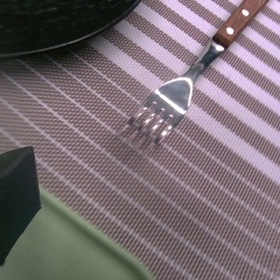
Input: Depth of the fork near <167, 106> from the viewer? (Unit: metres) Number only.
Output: 0.156
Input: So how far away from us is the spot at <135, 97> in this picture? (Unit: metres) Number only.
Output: 0.155
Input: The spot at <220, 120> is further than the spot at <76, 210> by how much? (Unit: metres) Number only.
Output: 0.033
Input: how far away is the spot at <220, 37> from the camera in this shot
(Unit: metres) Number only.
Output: 0.172
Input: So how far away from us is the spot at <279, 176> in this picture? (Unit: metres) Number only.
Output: 0.156
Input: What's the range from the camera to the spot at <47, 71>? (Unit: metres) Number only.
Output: 0.150
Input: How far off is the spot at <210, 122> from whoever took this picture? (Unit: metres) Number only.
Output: 0.159
